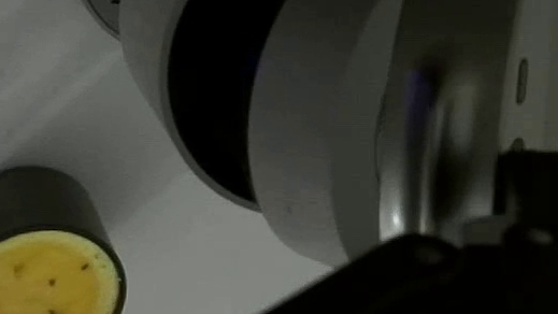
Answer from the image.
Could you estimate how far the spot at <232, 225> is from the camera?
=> about 60.4 centimeters
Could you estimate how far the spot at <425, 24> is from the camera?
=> about 18.9 centimeters
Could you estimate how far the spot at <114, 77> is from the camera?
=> about 53.8 centimeters
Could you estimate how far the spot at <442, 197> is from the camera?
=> about 18.2 centimeters
